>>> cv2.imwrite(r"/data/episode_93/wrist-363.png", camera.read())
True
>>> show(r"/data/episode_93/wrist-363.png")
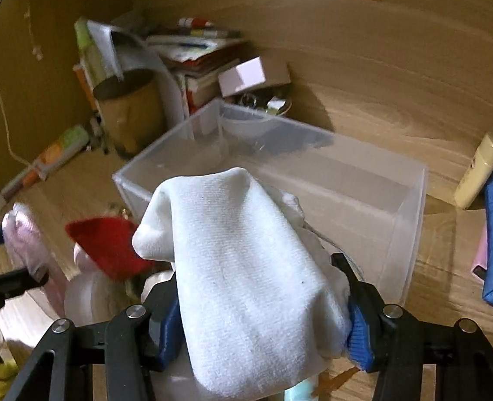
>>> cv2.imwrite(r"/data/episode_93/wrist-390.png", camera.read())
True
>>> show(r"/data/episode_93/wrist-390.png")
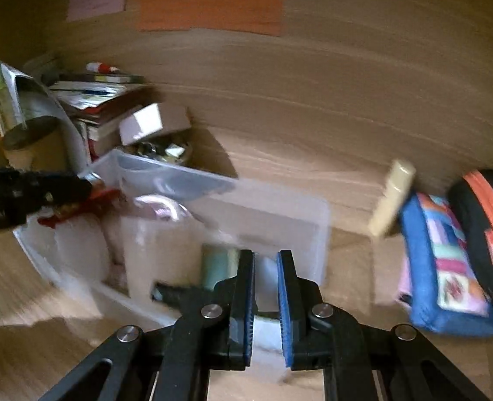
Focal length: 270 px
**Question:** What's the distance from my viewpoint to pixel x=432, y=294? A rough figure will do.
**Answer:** 0.18 meters

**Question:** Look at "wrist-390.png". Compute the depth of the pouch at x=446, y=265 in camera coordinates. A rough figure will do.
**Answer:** 0.19 meters

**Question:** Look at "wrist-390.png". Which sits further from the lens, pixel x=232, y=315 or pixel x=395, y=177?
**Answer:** Pixel x=395, y=177

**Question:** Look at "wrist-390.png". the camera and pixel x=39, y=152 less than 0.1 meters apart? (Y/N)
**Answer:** N

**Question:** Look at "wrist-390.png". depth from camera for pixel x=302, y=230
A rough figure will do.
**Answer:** 0.27 meters

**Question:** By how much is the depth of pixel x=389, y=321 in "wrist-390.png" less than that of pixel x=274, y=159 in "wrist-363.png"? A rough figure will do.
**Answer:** 0.11 meters

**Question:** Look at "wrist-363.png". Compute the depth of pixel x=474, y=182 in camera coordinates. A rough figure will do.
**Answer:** 0.23 meters

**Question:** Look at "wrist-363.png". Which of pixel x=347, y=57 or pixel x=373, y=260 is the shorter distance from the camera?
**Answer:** Pixel x=373, y=260

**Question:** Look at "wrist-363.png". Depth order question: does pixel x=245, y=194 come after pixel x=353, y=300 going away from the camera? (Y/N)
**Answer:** Y

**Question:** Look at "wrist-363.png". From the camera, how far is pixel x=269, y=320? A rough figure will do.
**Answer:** 0.07 meters

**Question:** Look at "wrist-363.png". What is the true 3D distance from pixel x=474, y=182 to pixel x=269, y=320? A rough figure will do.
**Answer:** 0.31 meters

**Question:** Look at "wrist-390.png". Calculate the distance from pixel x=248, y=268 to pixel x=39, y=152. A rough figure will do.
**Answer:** 0.31 meters

